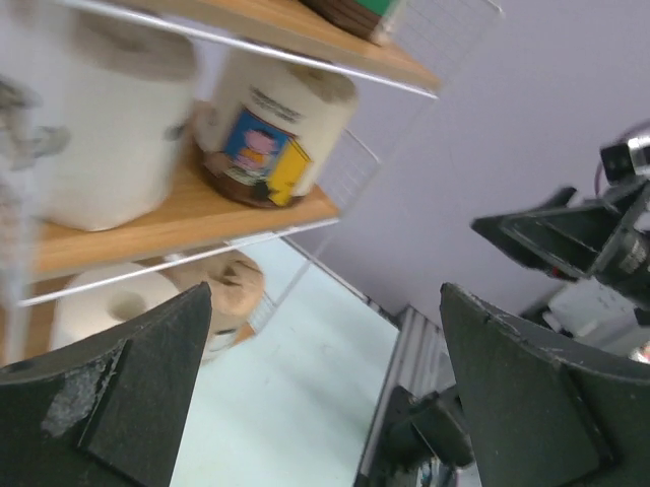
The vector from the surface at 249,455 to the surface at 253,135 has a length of 0.363 m.
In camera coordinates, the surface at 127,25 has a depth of 0.225 m.
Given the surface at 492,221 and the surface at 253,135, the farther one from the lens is the surface at 492,221.
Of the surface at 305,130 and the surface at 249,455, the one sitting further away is the surface at 249,455.
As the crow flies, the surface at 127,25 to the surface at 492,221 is 0.358 m.
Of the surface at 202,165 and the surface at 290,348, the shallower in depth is the surface at 202,165.
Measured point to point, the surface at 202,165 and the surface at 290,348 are 0.341 m apart.
